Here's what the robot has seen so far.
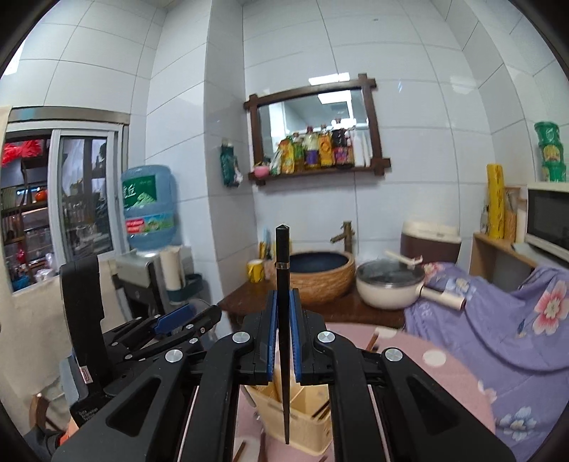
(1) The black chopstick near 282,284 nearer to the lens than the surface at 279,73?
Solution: yep
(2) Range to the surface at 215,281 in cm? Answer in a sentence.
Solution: The camera sees the surface at 215,281 at a depth of 100.9 cm.
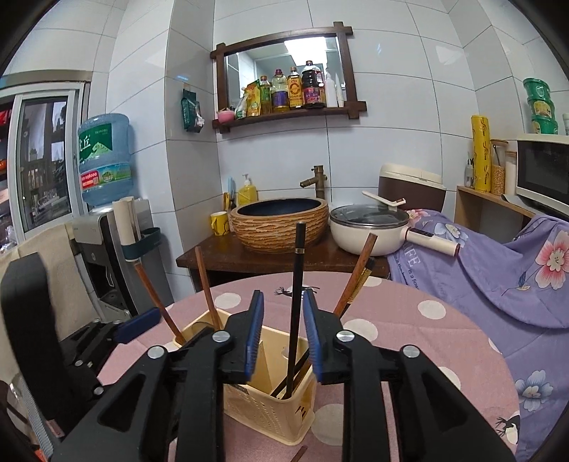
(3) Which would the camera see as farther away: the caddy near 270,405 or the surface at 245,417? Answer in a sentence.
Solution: Comparing the caddy near 270,405 with the surface at 245,417, the object at greater depth is the surface at 245,417.
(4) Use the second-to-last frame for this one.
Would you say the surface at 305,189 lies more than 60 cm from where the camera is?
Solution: yep
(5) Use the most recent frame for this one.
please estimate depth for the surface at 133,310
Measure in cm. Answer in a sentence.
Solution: The surface at 133,310 lies at roughly 74.0 cm from the camera.
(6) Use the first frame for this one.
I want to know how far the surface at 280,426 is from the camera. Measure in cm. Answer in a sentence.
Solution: The distance from the camera to the surface at 280,426 is 26.7 cm.
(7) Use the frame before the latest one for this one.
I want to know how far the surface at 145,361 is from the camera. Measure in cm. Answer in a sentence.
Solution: The estimated depth of the surface at 145,361 from the camera is 11.0 cm.
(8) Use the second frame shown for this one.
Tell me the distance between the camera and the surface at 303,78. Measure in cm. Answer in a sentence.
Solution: Looking through the camera, the surface at 303,78 is about 79.2 cm away.
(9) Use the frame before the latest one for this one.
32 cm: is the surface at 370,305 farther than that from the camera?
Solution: yep
